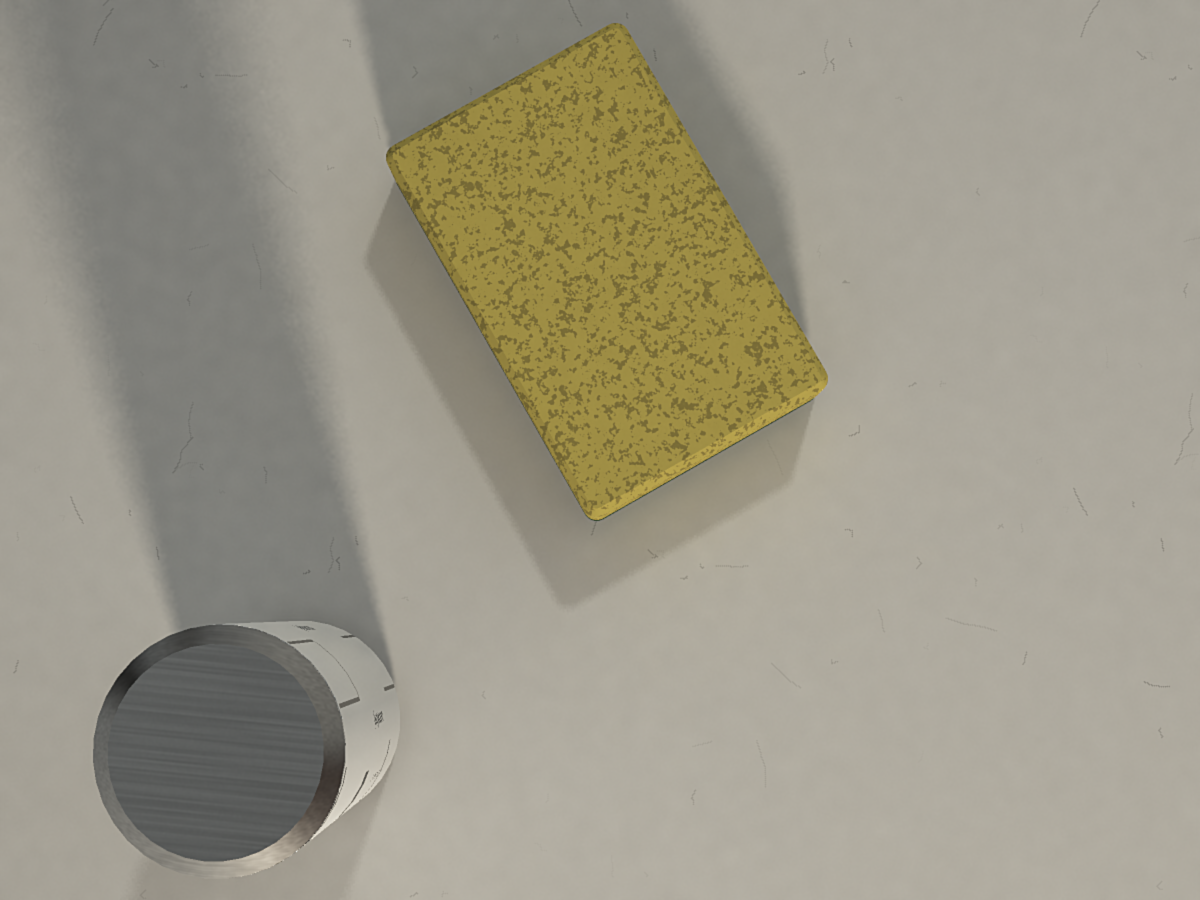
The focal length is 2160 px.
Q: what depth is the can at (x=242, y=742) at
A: Roughly 44.9 centimetres from the viewpoint.
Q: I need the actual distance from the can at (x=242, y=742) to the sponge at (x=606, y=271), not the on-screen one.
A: Best guess: 17.2 centimetres.
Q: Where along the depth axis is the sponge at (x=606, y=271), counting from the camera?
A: Its depth is about 56.1 centimetres.
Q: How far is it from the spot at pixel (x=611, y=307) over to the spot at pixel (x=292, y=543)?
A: Best guess: 11.0 centimetres.
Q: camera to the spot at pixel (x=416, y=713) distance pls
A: It's roughly 58.3 centimetres from the lens.
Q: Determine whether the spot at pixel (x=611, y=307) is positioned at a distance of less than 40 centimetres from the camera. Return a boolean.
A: False
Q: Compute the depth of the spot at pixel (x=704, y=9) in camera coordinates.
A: The depth is 59.7 centimetres.
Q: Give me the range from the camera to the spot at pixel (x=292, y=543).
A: Its depth is about 58.6 centimetres.
